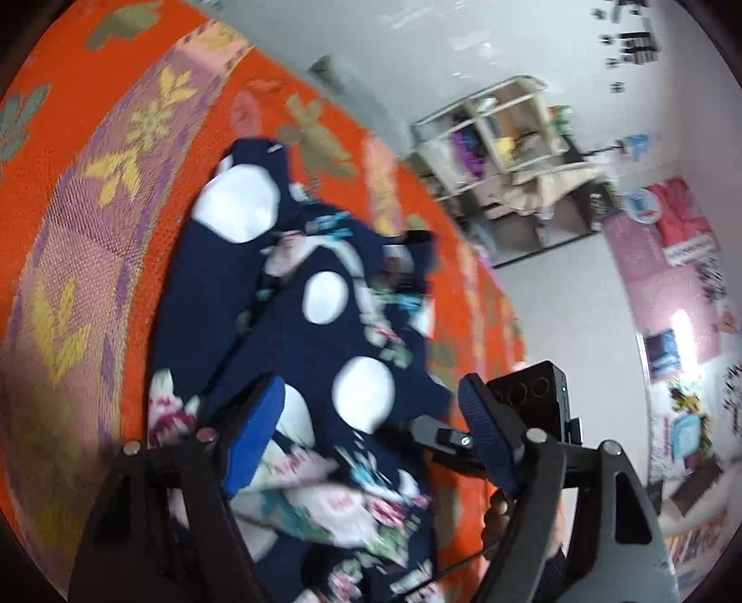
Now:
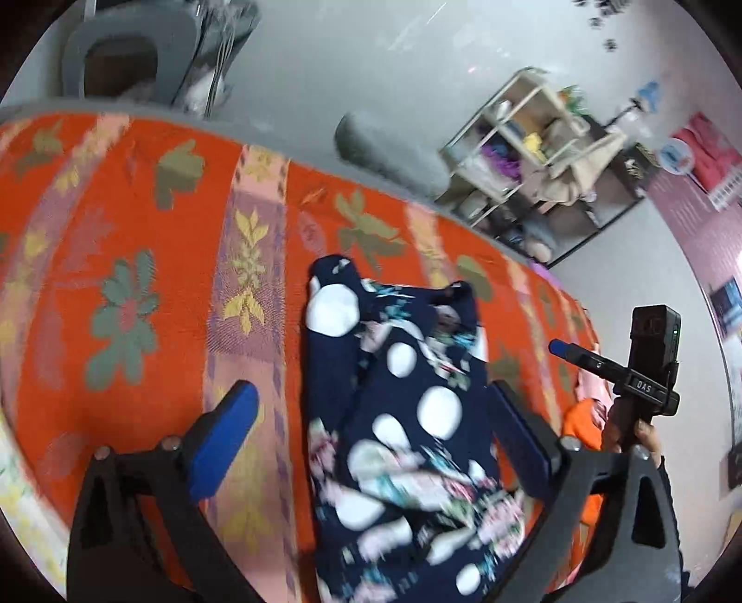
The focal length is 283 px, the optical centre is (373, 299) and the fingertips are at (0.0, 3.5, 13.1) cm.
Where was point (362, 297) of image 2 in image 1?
[285, 201]
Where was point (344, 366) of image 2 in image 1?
[233, 292]
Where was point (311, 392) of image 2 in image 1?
[167, 320]
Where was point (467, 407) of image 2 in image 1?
[401, 392]
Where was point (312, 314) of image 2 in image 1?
[206, 198]
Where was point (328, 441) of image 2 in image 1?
[176, 414]
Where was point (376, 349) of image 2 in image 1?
[289, 274]
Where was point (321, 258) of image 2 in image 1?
[246, 139]
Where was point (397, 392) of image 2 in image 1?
[307, 352]
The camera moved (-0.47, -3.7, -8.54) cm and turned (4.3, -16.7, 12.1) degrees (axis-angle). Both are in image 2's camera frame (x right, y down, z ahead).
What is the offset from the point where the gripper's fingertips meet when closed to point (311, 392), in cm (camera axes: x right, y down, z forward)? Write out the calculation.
Same point in image 1: (167, 320)
Lens distortion: too large to triangulate
Estimated depth ≈ 19.2 cm
Right of the camera ≈ -4.5 cm
Down from the camera ≈ 6.6 cm
Offset = (right, down, depth) − fingertips = (-4.5, 6.6, 19.2) − (0.0, 3.5, 13.1) = (-4.5, 3.1, 6.1) cm
Would the fingertips close on that exact spot? no
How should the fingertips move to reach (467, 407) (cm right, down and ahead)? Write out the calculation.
Same point in image 1: (401, 392)
Lens distortion: too large to triangulate
Estimated depth ≈ 25.1 cm
Right of the camera ≈ 9.1 cm
Down from the camera ≈ 10.4 cm
Offset = (right, down, depth) − fingertips = (9.1, 10.4, 25.1) − (0.0, 3.5, 13.1) = (9.1, 6.9, 12.0) cm
Would the fingertips close on that exact spot? no
